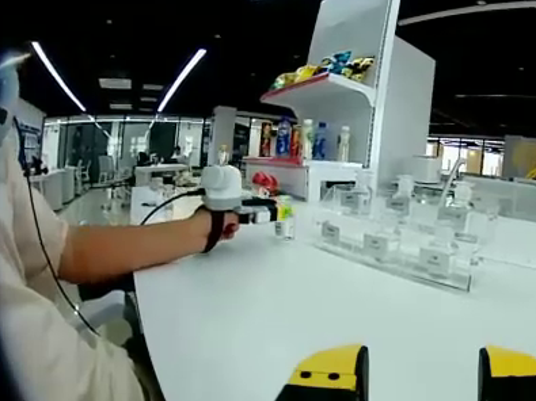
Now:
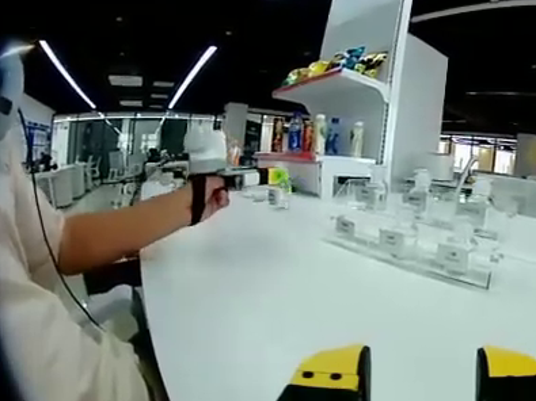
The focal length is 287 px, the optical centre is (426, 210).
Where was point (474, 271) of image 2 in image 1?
[455, 274]
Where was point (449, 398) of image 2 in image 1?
[427, 396]
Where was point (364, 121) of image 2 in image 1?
[350, 125]
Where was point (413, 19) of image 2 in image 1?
[400, 23]
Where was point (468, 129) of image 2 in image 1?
[457, 131]
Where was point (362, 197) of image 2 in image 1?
[347, 202]
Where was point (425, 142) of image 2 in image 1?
[412, 146]
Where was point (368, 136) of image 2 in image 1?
[354, 140]
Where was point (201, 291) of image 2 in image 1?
[192, 296]
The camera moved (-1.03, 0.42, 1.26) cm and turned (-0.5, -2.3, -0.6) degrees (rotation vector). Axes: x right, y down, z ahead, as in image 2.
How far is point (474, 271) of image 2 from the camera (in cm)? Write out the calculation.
Match in image 1: (455, 274)
Lens distortion: small
With the camera's turn undone = (455, 274) rotated by (0.5, 2.3, 0.6) degrees = (466, 272)
Shift in x = 466 - 474 = -8 px, too small to triangulate
Depth by eye ≈ 40.2 cm
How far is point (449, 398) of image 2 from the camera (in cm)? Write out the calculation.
Match in image 1: (427, 396)
Lens distortion: too large to triangulate
Depth by eye ≈ 18.3 cm
